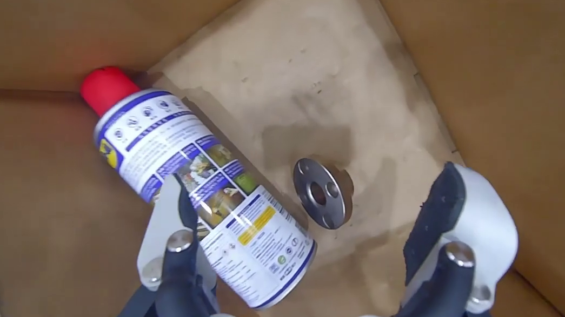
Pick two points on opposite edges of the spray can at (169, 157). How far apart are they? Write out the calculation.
Real size ≈ 19.5 cm
Edge pixels: (89, 74), (294, 286)
Size in pixels = √((294 − 89)² + (286 − 74)²) = 295 px
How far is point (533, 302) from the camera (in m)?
0.169
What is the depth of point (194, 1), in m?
0.158
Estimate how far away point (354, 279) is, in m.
0.222
